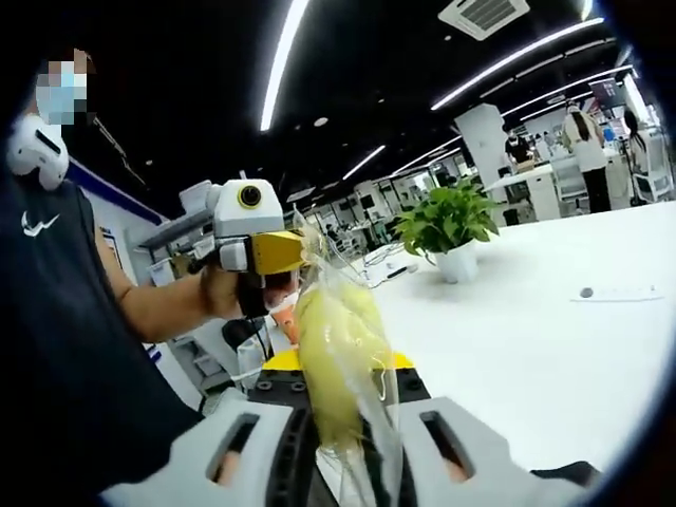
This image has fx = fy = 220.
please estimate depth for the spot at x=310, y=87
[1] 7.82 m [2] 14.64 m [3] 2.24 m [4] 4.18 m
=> 3
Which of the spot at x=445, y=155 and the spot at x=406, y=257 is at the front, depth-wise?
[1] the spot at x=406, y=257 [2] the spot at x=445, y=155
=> 1
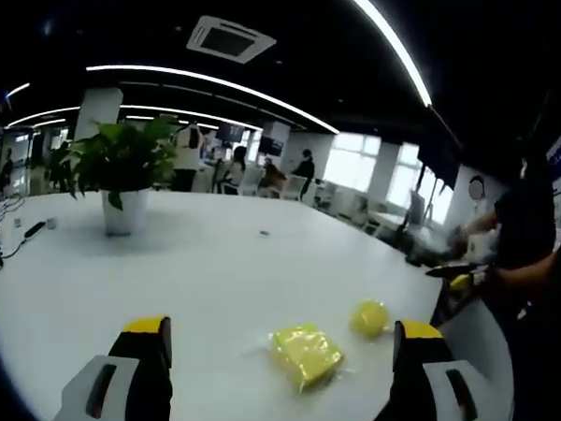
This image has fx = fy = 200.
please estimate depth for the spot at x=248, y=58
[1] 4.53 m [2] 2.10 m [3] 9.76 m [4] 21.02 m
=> 2
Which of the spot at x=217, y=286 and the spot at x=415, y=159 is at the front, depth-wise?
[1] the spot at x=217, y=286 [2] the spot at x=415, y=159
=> 1
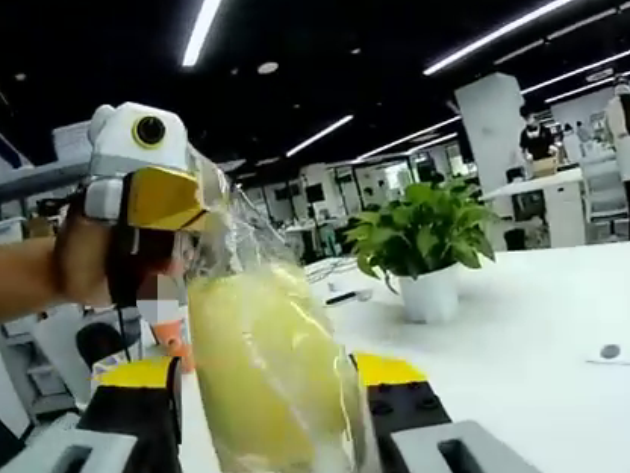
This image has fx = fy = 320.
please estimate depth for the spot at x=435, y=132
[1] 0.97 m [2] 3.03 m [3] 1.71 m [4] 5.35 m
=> 4
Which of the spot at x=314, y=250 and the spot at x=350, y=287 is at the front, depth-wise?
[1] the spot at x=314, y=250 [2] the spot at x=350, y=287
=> 2
